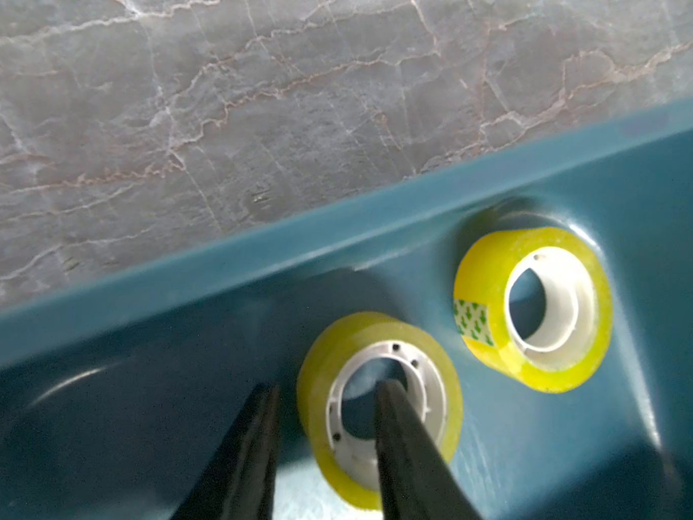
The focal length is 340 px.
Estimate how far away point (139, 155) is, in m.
0.104
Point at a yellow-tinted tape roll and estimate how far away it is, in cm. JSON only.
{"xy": [365, 329], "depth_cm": 9.6}
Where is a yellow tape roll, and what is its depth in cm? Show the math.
Pixel: (553, 359)
Opposite edges: (455, 314), (612, 307)
Span in pixels = sqrt((612 - 455)^2 + (314 - 307)^2) = 157 px
Real span ≈ 5.2 cm
Depth = focal length * real span / span in pixels = 340 * 5.2 / 157 = 11.3 cm
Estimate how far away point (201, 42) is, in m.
0.111
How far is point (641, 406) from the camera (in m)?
0.134
